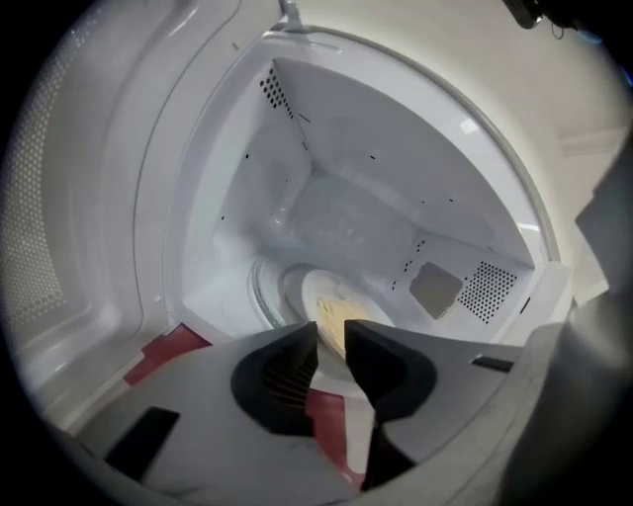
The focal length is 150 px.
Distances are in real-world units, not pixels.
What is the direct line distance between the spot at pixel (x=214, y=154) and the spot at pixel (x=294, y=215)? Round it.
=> Around 25cm.
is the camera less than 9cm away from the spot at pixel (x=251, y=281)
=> no
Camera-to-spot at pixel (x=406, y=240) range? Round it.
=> Depth: 32cm.
